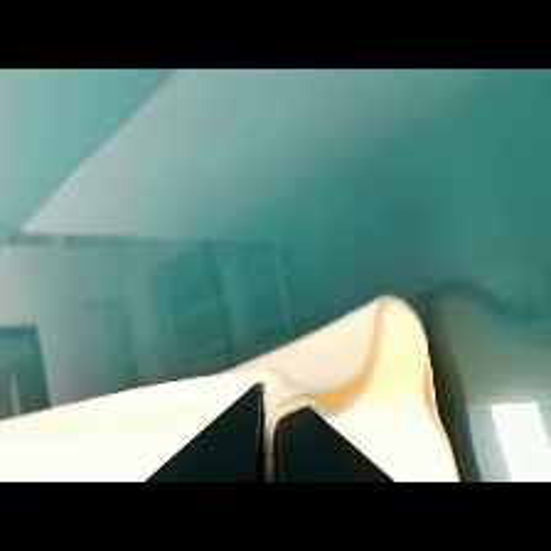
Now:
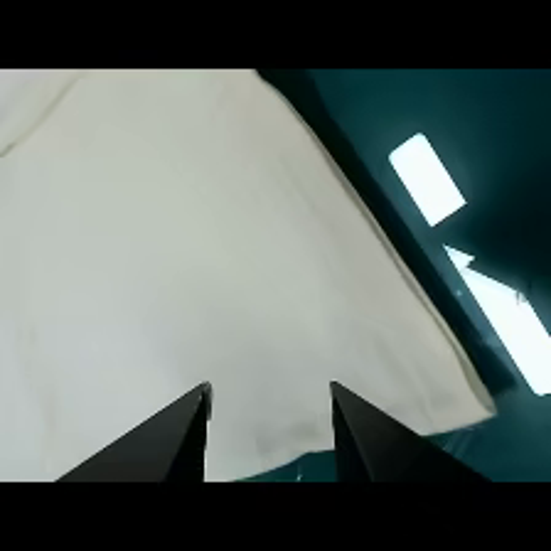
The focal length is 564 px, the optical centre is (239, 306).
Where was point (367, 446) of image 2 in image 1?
on the gripper
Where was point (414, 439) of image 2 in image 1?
on the gripper
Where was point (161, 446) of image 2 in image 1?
on the gripper
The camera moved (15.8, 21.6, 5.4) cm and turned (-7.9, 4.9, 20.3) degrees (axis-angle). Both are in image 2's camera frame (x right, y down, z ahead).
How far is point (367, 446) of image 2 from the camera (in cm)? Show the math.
Same point in image 1: it moves with the camera, so can't triangulate
Depth by eye ≈ 12.6 cm
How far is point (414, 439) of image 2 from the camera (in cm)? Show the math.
Same point in image 1: it moves with the camera, so can't triangulate
Depth by eye ≈ 12.3 cm
